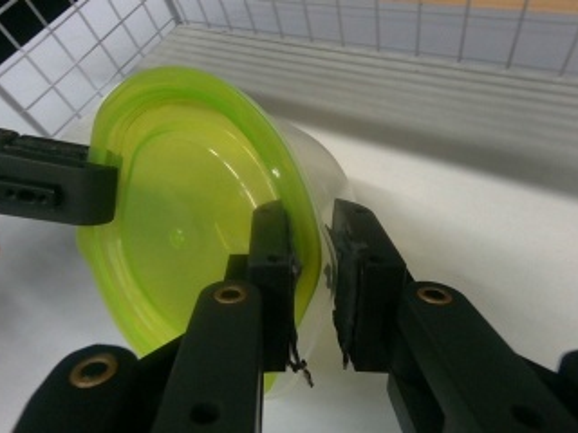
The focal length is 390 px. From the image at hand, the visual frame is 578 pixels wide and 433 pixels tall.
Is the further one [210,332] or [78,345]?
[78,345]

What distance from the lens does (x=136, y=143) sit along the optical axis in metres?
0.144

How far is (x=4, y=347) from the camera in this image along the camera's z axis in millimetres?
210

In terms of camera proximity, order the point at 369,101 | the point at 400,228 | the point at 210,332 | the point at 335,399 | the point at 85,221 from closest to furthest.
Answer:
the point at 210,332 < the point at 85,221 < the point at 335,399 < the point at 400,228 < the point at 369,101

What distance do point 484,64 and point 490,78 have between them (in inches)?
0.51

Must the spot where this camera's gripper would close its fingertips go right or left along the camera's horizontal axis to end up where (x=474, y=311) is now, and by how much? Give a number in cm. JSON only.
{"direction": "right", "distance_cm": 2.9}

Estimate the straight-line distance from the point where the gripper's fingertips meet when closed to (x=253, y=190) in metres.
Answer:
0.023

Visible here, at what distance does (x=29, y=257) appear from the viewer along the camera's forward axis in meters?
0.244

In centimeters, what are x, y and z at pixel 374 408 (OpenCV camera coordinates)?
(3.4, 7.7, 15.8)

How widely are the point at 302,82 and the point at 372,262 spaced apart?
0.200m

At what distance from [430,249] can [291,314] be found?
0.114 m

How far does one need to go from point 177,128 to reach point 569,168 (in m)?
0.170

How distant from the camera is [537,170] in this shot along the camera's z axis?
0.602ft

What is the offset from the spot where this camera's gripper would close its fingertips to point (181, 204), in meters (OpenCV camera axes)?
(-0.041, -0.013, 0.024)

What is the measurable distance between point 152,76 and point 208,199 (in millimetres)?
44

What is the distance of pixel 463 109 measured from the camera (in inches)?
8.37

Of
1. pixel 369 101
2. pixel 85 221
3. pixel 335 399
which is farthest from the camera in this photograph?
pixel 369 101

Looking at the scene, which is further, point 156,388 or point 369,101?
point 369,101

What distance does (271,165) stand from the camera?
0.366 ft

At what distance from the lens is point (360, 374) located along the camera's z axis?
0.543 feet

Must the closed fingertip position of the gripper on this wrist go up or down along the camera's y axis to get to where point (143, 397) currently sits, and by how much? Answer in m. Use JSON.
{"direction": "down", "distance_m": 0.019}

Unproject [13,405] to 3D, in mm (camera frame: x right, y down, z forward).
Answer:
(-140, 96, 190)

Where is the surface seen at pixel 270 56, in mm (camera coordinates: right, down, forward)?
(-14, -113, 278)

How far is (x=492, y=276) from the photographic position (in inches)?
6.38

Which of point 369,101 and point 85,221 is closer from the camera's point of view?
point 85,221

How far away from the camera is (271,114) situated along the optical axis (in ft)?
0.799

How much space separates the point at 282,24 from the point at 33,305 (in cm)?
25.8
